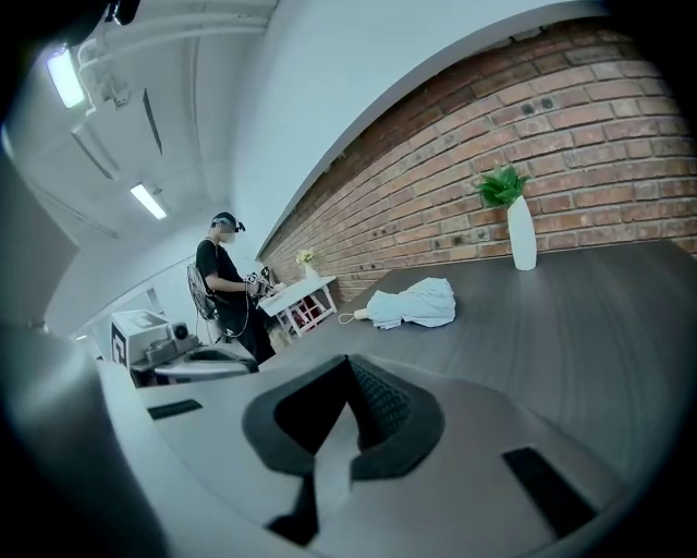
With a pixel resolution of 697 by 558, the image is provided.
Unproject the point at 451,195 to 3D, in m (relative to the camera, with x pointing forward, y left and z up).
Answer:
(0.513, -0.379, 0.294)

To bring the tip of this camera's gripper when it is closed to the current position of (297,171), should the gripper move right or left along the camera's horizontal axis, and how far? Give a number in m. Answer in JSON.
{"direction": "left", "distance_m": 0.307}

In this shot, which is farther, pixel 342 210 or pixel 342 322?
pixel 342 210

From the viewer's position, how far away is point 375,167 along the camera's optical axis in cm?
68.2

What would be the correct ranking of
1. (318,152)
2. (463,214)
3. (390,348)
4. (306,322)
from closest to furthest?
(390,348)
(463,214)
(318,152)
(306,322)

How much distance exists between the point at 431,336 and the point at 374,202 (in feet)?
2.234

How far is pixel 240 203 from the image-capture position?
2478 millimetres

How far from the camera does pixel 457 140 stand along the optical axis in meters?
0.399

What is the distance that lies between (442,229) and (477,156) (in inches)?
11.71

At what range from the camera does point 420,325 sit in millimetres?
377

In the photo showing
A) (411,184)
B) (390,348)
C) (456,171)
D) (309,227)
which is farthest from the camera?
(309,227)

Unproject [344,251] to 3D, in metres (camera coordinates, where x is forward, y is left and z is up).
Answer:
(1.139, 0.026, 0.171)

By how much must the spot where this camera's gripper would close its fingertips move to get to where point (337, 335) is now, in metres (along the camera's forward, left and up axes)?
(0.392, 0.028, -0.134)

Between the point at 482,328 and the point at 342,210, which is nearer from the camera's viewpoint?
the point at 482,328

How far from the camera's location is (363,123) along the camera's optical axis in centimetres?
52.8

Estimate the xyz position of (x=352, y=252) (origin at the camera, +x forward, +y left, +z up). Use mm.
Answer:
(1084, -26, 155)

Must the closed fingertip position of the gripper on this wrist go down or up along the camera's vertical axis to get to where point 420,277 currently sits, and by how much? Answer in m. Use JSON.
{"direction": "up", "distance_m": 0.046}

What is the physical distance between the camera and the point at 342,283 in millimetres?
1350

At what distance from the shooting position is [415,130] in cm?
47.7

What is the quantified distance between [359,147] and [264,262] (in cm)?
345.3

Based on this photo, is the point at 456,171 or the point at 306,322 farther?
the point at 306,322

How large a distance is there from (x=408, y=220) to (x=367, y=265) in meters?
0.410

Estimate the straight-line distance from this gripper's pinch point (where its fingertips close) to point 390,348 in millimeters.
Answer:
291

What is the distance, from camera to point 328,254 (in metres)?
1.322

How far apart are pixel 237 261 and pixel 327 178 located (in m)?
3.601

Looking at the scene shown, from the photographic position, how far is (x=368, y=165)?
2.299 feet

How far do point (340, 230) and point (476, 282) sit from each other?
85.2 centimetres
